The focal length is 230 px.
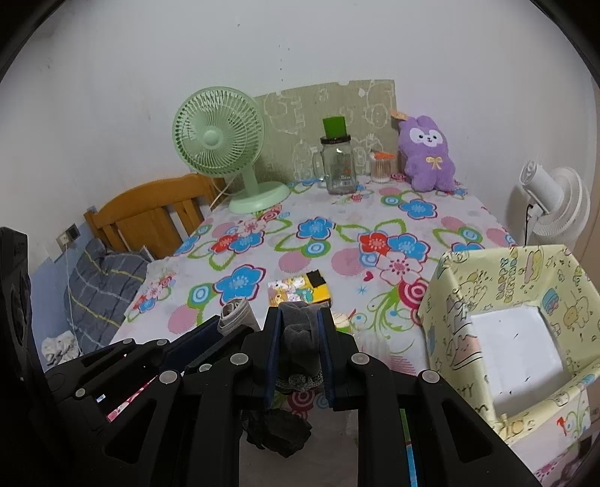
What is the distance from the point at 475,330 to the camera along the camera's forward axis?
4.27 inches

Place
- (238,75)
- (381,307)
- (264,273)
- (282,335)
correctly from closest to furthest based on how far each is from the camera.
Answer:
(282,335) < (381,307) < (264,273) < (238,75)

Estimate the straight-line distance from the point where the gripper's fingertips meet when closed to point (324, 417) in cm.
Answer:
12.0

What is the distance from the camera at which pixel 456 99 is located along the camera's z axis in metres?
0.419

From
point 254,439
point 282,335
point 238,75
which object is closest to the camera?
point 282,335

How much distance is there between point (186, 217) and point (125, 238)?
47.3cm

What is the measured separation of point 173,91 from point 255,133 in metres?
0.432

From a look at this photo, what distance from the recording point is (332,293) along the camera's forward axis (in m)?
0.295

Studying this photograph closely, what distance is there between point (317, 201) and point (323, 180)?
0.142 m

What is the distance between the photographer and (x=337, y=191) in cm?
52.9

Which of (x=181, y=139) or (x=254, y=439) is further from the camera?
(x=181, y=139)

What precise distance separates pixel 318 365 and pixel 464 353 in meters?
0.094

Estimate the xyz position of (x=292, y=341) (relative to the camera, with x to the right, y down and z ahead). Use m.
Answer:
(-0.003, 0.040, 0.104)

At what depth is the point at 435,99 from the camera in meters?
0.440

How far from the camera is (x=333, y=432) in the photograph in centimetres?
15.9

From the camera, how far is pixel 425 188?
467 millimetres

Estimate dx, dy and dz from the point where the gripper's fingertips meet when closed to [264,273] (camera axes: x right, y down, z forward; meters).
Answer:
(-0.053, -0.011, 0.227)

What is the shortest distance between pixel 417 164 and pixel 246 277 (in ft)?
1.487

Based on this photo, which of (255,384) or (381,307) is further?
(381,307)

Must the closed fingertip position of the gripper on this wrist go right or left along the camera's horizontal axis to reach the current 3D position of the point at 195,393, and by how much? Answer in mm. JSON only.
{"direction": "left", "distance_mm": 36}

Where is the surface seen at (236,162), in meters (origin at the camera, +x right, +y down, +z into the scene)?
(-0.135, -0.205, 0.460)

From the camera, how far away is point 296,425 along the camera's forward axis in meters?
0.147

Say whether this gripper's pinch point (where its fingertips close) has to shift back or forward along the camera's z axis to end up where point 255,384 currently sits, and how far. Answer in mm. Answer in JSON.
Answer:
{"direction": "back", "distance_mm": 59}

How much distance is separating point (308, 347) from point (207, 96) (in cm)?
48.5

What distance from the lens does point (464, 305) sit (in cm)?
12.4

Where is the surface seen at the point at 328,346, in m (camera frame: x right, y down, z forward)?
(0.012, 0.036, 0.088)

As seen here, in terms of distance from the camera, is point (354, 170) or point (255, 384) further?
point (354, 170)
